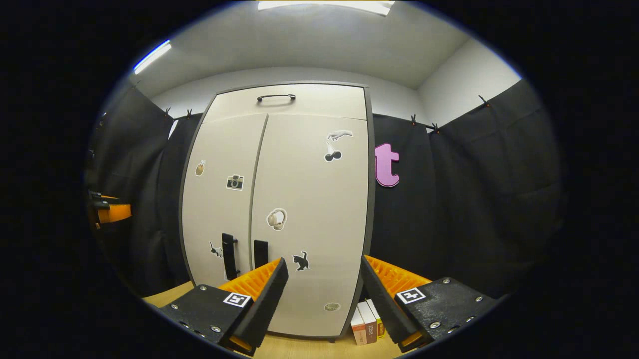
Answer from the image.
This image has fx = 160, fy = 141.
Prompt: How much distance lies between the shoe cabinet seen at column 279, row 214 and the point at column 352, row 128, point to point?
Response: About 27.5 centimetres.

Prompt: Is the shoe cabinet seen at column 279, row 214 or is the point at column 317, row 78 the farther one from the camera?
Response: It's the point at column 317, row 78.

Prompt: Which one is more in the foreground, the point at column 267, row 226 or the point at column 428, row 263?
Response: That's the point at column 267, row 226.

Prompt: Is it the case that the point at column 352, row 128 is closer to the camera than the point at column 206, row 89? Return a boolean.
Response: True

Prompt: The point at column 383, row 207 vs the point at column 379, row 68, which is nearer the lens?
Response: The point at column 383, row 207 is nearer.

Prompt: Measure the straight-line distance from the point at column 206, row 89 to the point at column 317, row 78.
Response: About 132.7 centimetres apart.

